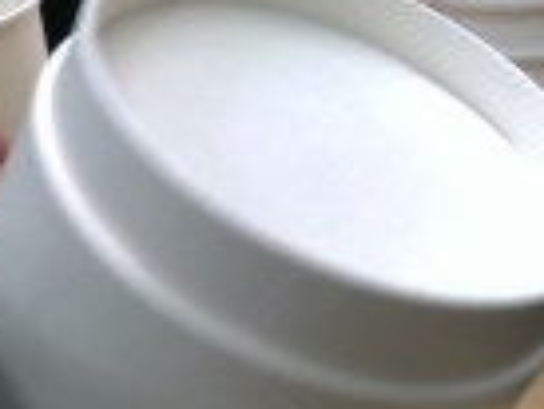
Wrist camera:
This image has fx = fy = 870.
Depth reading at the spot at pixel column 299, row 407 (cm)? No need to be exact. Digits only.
9

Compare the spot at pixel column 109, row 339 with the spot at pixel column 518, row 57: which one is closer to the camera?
spot at pixel column 109, row 339

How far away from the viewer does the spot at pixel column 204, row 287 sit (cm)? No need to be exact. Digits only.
7

